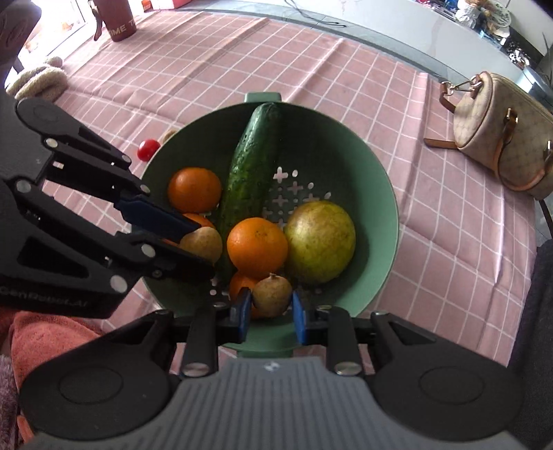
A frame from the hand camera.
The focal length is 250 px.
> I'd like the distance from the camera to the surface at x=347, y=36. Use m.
Roughly 1.042 m.
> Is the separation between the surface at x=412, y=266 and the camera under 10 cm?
Nope.
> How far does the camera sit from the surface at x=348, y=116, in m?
Roughly 0.302 m.
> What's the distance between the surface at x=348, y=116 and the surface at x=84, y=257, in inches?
Roughly 12.8 in.
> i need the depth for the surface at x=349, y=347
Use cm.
Roughly 6.8 cm.
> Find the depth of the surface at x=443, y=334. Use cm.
Roughly 21.0 cm.
